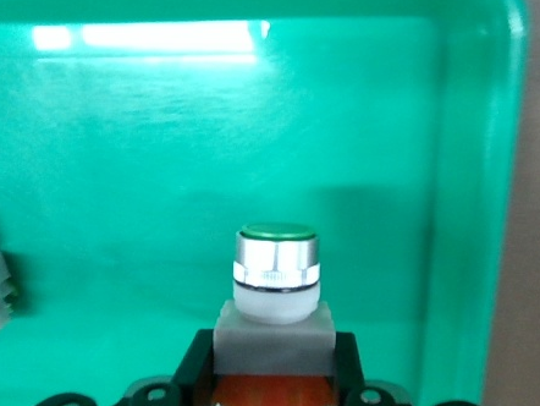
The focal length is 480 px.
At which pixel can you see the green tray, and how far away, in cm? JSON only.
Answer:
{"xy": [277, 83], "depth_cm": 18.7}

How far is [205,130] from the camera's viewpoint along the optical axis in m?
0.198

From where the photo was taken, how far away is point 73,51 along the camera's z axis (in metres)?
0.197

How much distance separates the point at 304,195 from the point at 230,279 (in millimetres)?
54

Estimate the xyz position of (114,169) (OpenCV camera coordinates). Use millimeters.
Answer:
(-68, -15, 212)

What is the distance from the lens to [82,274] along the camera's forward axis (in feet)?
0.767

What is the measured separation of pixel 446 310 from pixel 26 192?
0.195m

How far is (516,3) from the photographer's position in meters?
0.140

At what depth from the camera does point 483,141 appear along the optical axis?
16.2cm

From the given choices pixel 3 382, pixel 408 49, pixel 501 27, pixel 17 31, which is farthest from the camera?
pixel 3 382

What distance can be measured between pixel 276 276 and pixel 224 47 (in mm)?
97

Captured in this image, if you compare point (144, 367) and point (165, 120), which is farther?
point (144, 367)

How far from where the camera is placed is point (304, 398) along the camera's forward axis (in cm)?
14.1

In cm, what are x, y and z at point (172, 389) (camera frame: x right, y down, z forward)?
(-2.4, 4.7, 12.2)

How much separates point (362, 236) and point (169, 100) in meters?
0.099

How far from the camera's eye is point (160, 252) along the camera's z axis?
0.222 metres

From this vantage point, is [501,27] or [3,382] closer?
[501,27]

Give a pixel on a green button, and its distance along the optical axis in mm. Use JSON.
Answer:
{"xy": [275, 278], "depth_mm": 139}

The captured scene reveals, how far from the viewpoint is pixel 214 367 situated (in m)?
0.143
